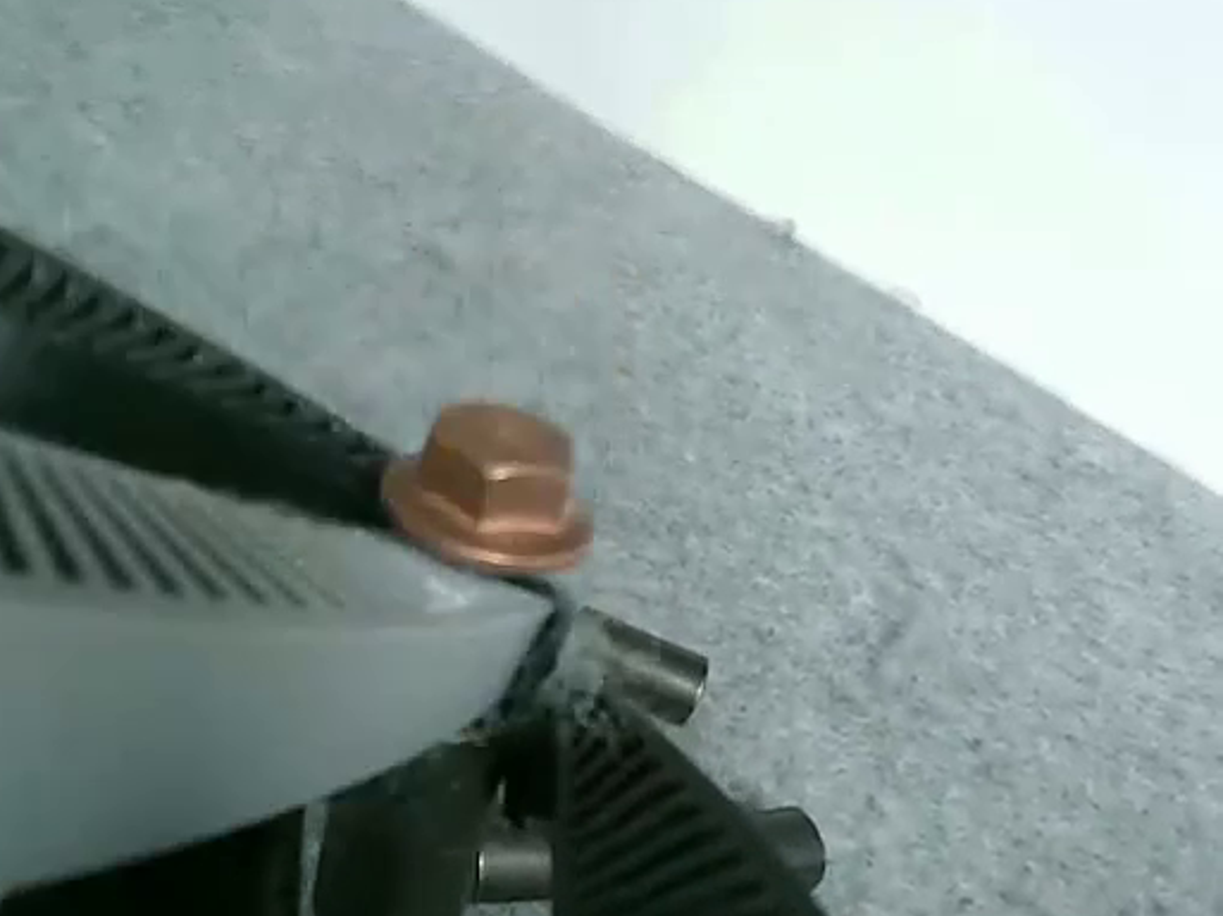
Width of the copper bolt located at <485, 497> please.
2.1 centimetres
what depth is the copper bolt located at <485, 497> at
[A] 5.7 centimetres
[B] 43.1 centimetres
[C] 21.9 centimetres
[D] 11.2 centimetres
[D]
